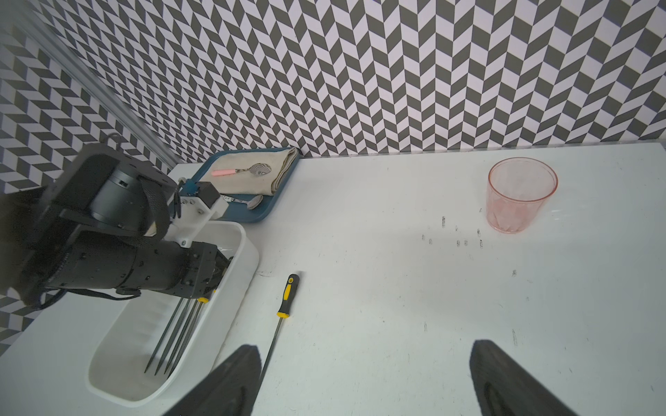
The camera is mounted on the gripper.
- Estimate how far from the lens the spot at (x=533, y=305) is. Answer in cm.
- It's about 28.1 centimeters away.
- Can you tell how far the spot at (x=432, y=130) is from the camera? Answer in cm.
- The camera is 46.4 centimeters from the spot at (x=432, y=130).
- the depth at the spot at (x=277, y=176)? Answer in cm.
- Roughly 52.0 centimeters from the viewpoint.
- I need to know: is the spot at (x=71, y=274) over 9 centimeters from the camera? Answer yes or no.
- yes
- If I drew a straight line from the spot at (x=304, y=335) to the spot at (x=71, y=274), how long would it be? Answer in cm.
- About 24.4 centimeters, straight-line.
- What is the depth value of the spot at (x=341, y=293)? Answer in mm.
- It's about 349 millimeters away.
